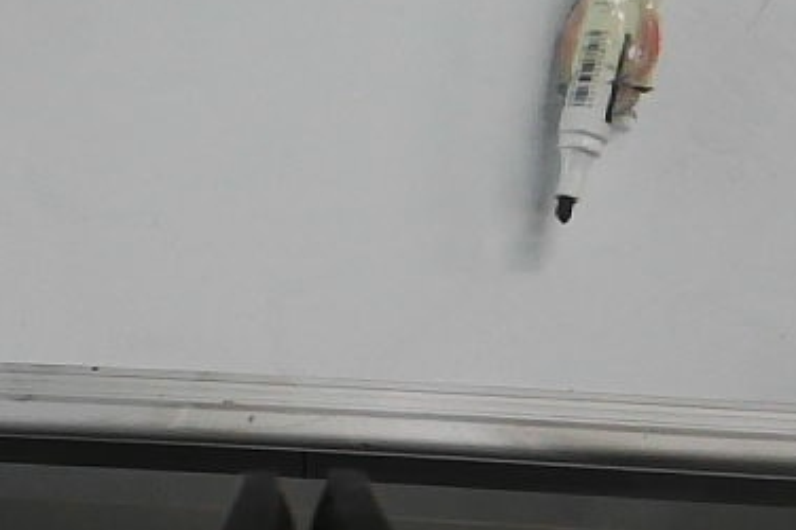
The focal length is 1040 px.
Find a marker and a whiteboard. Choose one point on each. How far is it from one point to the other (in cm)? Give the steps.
Marker: at (610, 37), depth ≈ 30.8 cm
Whiteboard: at (130, 75), depth ≈ 32.9 cm
Difference in the image plane ≈ 14.5 cm
Depth difference = 32.9 − 30.8 = 2.1 cm
Straight-line distance = √(difference in the image plane² + depth difference²) = √(14.5² + 2.1²) = 14.7 cm
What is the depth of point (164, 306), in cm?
31.5
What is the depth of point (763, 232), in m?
0.319
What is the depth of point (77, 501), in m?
0.316
